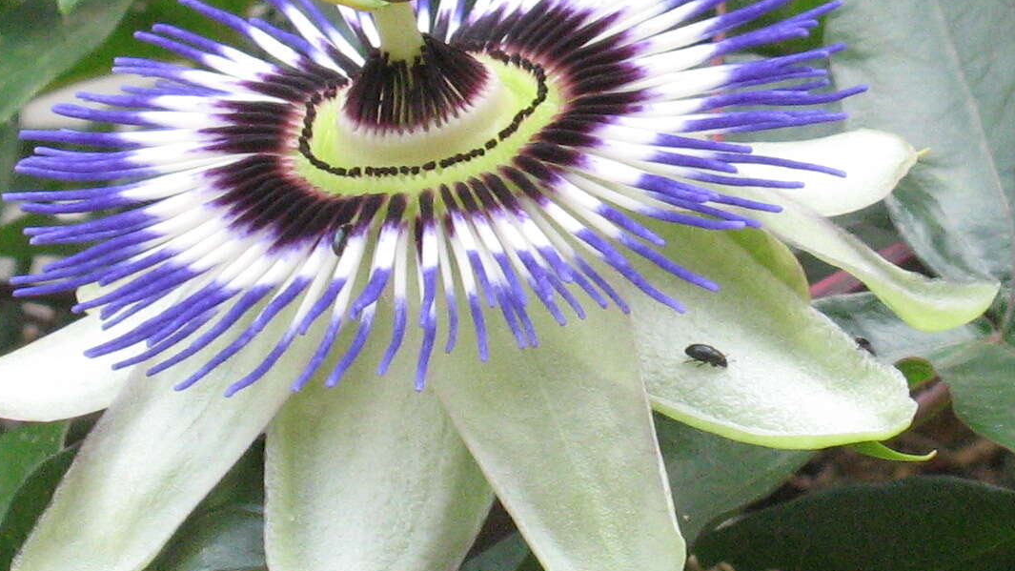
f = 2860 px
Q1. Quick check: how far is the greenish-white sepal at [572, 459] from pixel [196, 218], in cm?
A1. 4.3 centimeters

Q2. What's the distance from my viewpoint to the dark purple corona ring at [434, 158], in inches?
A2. 9.0 inches

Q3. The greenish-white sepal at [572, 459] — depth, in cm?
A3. 20.0 centimeters

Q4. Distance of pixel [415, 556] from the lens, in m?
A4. 0.200 meters

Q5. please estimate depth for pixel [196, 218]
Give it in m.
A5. 0.225 meters

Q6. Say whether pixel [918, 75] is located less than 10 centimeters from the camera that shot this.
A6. No

